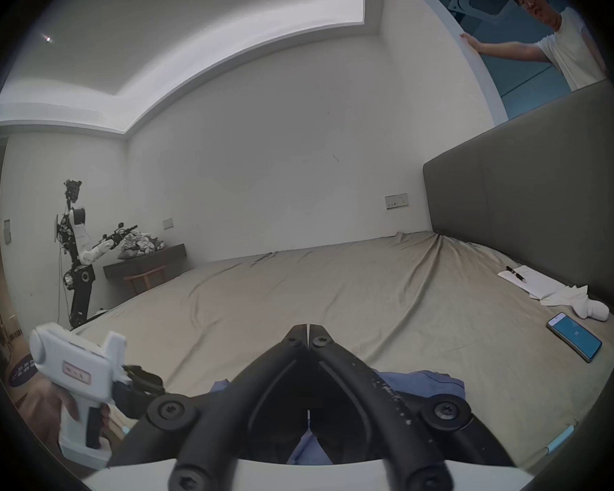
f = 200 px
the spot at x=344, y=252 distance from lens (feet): 3.9
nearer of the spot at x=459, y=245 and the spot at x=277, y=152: spot at x=459, y=245
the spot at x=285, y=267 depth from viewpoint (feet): 3.6
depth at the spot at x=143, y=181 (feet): 5.8
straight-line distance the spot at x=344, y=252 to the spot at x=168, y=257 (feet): 5.2
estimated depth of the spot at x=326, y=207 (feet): 4.8
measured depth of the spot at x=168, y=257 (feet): 5.2
